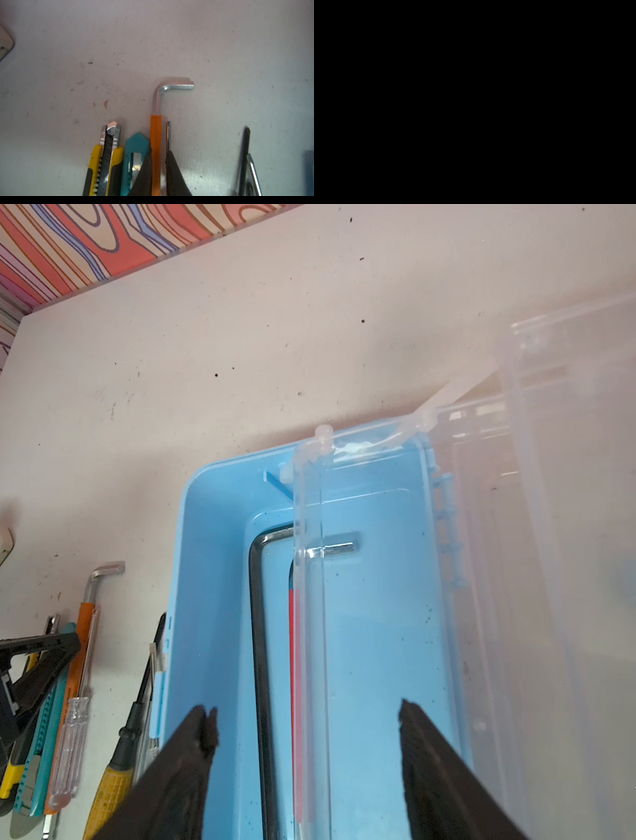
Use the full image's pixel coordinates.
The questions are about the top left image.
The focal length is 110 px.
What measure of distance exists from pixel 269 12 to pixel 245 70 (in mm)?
65

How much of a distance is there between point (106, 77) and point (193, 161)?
123mm

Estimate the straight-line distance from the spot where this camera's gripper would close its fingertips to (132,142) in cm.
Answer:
2.8

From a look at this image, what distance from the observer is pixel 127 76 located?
0.385ft

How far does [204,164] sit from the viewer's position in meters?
0.112

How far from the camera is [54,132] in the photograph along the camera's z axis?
0.379 feet

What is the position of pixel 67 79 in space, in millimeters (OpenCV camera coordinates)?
(-98, -17, 118)

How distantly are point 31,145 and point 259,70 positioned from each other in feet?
0.822

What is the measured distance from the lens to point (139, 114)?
0.115 meters

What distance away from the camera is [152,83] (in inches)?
4.58

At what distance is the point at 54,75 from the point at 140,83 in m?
0.094

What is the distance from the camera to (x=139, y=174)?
0.070 meters

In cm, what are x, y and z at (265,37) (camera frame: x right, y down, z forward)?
(11.6, -5.9, 11.7)

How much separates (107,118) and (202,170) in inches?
4.33

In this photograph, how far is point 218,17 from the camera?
119 millimetres

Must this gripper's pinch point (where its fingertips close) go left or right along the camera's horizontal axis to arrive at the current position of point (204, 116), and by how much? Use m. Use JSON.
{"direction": "right", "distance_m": 0.050}

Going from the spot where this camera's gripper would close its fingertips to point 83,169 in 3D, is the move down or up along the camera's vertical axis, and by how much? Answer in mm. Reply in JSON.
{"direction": "down", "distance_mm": 20}

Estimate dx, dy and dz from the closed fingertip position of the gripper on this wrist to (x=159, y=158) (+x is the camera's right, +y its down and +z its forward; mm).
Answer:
(2, 5, 12)

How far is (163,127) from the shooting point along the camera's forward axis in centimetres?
11.4

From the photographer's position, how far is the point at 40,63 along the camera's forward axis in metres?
0.119

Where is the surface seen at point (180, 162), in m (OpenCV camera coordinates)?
(0.023, 0.063, 0.112)

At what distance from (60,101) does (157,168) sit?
0.121 m
